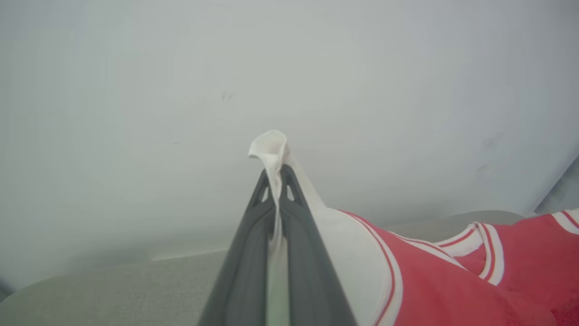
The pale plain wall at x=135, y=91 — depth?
Looks like 0.382 metres.
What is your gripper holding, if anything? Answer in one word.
Fabric
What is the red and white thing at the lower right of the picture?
A piece of fabric, likely clothing
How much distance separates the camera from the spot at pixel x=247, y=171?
It's about 0.493 metres away.
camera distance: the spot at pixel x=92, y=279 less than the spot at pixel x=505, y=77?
Yes
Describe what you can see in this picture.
Dark gripper jaws pinch the tip of a red and white piece of fabric lying on a grey surface, with a pale wall behind it.
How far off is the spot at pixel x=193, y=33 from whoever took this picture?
The depth is 0.360 metres.
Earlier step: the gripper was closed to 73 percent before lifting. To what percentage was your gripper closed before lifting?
73 percent
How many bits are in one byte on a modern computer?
Eight bits
